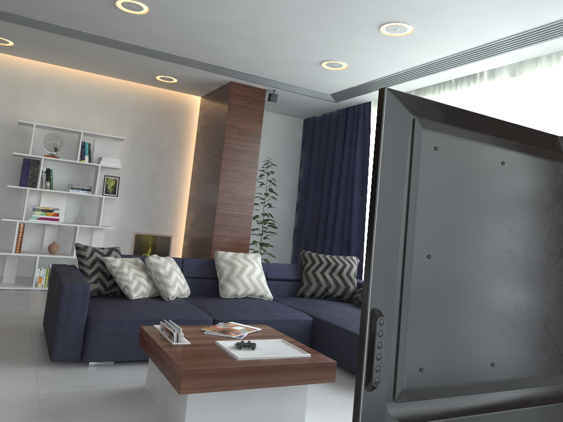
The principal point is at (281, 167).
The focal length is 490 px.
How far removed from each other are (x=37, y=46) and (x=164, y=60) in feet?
4.31

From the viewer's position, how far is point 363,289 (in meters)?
0.92

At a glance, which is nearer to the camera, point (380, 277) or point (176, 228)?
point (380, 277)

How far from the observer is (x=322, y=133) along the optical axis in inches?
264

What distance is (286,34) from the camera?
403 centimetres

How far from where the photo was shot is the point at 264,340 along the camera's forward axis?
2677 millimetres

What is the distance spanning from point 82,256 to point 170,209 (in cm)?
270

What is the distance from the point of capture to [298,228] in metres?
6.94

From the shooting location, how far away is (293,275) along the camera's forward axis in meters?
4.75

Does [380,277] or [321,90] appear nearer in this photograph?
[380,277]

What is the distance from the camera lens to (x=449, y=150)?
99 centimetres

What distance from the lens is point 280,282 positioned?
463 centimetres

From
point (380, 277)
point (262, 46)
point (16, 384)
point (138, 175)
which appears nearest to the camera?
point (380, 277)

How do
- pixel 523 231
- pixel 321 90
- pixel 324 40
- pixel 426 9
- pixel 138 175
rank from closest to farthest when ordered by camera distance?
pixel 523 231
pixel 426 9
pixel 324 40
pixel 321 90
pixel 138 175

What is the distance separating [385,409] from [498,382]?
11.8 inches

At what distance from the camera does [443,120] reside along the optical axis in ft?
3.29

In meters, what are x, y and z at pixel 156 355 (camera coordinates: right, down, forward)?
(-0.62, 0.93, 2.41)

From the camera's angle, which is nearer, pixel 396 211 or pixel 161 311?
pixel 396 211

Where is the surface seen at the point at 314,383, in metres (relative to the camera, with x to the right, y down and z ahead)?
(0.16, 1.05, 2.37)

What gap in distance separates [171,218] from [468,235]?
567 centimetres

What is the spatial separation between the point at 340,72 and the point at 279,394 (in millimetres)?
3295

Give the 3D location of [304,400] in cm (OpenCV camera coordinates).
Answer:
(12, 118, 245)

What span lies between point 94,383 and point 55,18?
3.05 m
